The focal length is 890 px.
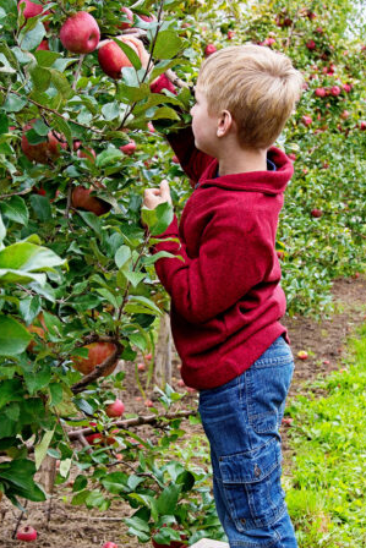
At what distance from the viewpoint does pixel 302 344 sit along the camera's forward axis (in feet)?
25.3

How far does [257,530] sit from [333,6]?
842 centimetres

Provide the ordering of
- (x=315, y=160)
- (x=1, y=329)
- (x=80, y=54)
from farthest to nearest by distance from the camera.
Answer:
(x=315, y=160)
(x=80, y=54)
(x=1, y=329)

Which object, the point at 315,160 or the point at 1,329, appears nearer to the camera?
the point at 1,329

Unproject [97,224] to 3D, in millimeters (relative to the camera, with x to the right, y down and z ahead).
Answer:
(-168, -95, 1759)

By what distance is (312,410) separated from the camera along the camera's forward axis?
5.52 meters

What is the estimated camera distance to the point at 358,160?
9470 mm

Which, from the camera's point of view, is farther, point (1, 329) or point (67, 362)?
point (67, 362)

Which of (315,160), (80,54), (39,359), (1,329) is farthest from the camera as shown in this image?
(315,160)

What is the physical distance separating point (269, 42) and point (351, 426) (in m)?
3.41

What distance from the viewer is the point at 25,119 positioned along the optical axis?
5.68ft

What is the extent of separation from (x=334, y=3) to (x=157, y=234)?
8982mm

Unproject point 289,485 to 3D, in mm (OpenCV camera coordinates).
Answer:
(529, 1048, 4315)

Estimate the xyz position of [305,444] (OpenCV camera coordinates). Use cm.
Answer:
(69, 97, 494)

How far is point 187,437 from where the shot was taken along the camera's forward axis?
5.00m

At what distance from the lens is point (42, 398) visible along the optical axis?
1492mm

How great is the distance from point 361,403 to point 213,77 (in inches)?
159

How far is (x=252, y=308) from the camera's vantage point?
209cm

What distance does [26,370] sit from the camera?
1.39 meters

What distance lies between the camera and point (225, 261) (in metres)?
1.97

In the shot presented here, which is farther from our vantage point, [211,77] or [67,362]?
[211,77]

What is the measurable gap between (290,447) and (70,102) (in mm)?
3620

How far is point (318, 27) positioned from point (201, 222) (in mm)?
6377
